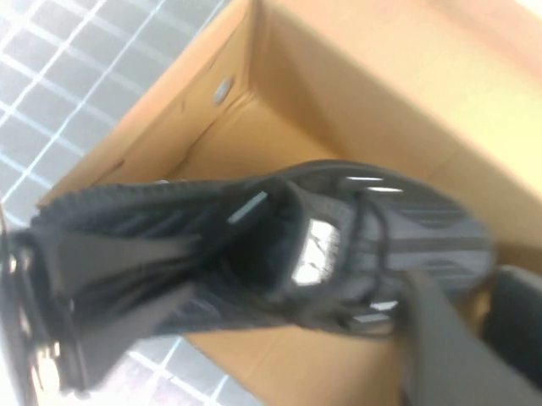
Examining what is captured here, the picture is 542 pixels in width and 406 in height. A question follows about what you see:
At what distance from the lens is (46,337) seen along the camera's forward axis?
0.532 ft

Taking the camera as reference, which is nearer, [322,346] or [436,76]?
[436,76]

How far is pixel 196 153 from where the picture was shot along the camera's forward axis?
0.469 meters

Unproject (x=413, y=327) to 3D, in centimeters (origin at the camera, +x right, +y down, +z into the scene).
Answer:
(3.2, 2.5, 10.8)

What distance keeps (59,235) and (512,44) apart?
43.7cm

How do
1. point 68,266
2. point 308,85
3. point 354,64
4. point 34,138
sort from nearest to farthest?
point 68,266 → point 354,64 → point 308,85 → point 34,138

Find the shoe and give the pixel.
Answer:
(339, 245)

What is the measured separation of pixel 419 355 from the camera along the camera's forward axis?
0.333ft

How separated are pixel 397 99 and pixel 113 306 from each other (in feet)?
0.830

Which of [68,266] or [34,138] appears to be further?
[34,138]

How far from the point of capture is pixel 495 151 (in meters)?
0.348

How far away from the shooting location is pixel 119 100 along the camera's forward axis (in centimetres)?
47.8

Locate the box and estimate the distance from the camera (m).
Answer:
[255,127], 0.481 m

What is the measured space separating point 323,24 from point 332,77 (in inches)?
1.46

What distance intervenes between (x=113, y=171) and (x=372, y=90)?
191 mm

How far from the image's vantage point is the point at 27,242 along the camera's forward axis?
0.537 feet

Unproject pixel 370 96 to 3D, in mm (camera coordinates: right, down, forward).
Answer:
(77, -81, 370)

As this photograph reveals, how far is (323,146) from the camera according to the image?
0.471 metres

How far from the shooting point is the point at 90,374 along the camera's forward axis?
0.555 feet
